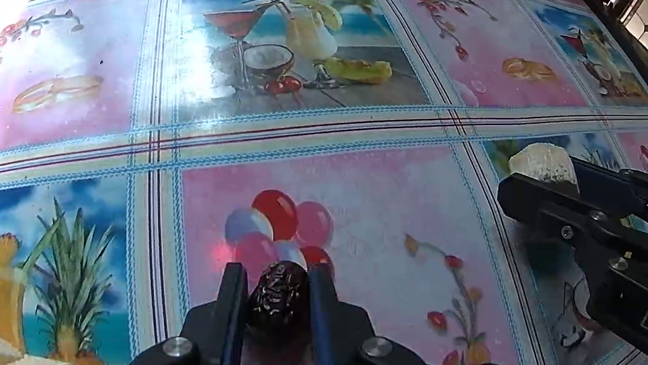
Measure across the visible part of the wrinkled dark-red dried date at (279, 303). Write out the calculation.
Actual size ~ 2.5 cm
Edge pixels: (279, 261), (279, 337)
Apparent size = 337 - 261 = 76 px
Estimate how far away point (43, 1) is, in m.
0.21
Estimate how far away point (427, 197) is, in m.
0.15
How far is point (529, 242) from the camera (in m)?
0.15
